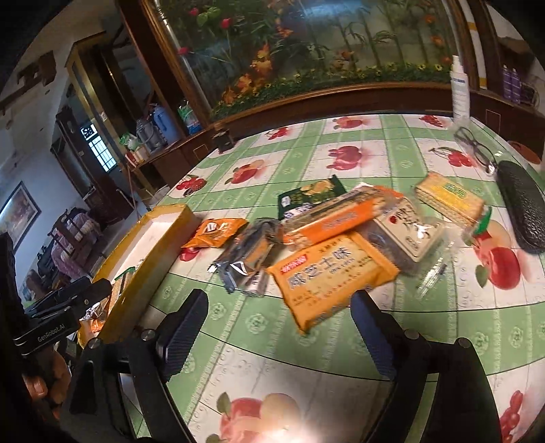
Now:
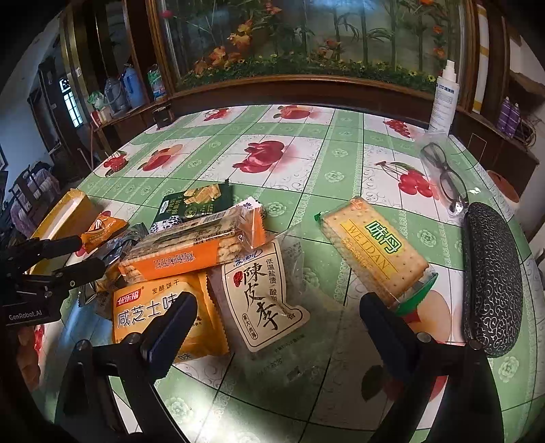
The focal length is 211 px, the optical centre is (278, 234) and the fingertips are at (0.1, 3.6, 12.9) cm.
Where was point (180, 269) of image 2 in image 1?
[344, 227]
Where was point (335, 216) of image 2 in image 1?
[423, 184]
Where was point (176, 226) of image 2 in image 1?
[315, 207]
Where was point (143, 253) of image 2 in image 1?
[309, 222]
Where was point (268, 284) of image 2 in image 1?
[415, 216]
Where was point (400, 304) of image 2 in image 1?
[478, 225]
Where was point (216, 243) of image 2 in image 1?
[371, 201]
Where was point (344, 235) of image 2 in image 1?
[434, 193]
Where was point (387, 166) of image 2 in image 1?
[436, 151]
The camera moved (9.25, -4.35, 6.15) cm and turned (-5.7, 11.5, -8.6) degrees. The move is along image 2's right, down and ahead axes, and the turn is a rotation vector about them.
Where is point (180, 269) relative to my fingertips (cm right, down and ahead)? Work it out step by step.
Match in image 1: (344, 227)
Lens distortion: too large to triangulate
Depth by eye: about 13.2 cm
Right of the camera: about -6.7 cm
Down from the camera: about 2.3 cm
Offset = (right, down, depth) - fingertips = (-6.7, 2.3, 13.2) - (0.1, 3.6, 12.9) = (-6.8, -1.3, 0.3) cm
Would closing now pinch that exact spot? no
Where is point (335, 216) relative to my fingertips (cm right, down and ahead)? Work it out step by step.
Match in image 1: (423, 184)
Lens distortion: too large to triangulate
Depth by eye: about 16.5 cm
Right of the camera = (x - centre x) * depth / focal length = (335 - 278) * 16.5 / 211 = 4.5 cm
Down from the camera = (y - centre y) * depth / focal length = (216 - 234) * 16.5 / 211 = -1.4 cm
Offset = (right, down, depth) - fingertips = (4.5, -1.4, 16.5) - (0.1, 3.6, 12.9) = (4.4, -5.0, 3.6) cm
Would closing now pinch that exact spot? no
